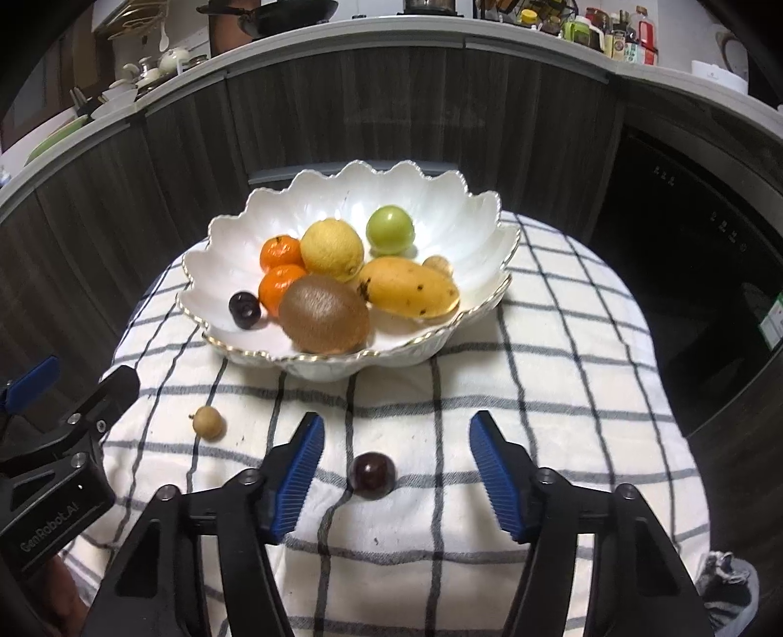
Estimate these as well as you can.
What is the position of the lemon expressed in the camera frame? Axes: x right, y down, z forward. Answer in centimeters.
(-5.1, -7.1, 23.4)
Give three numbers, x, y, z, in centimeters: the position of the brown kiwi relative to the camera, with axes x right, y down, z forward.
(-4.5, -1.3, 18.7)
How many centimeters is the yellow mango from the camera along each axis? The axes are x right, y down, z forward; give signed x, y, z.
(0.5, -3.2, 19.8)
